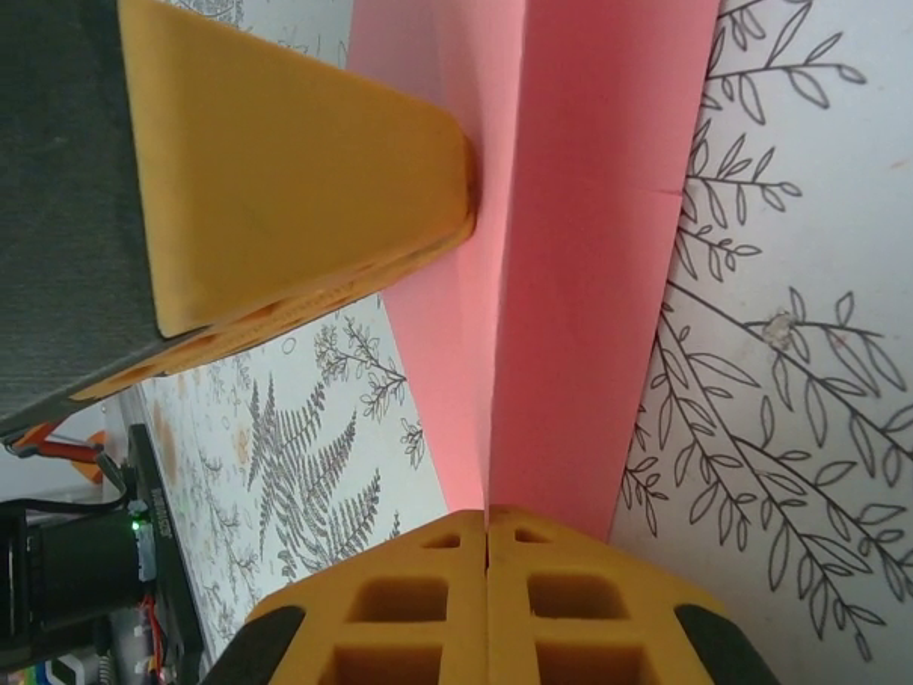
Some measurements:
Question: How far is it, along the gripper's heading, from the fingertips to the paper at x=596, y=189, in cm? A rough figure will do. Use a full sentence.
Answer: Projected onto the approach axis, the distance from the fingertips to the paper at x=596, y=189 comes to 1 cm.

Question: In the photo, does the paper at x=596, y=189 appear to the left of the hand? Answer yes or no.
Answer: no

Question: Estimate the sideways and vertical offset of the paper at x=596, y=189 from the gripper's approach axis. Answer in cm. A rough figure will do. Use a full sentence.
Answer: The alignment correction needed for the paper at x=596, y=189 in the tool frame is 1 cm to the right and 5 cm up.

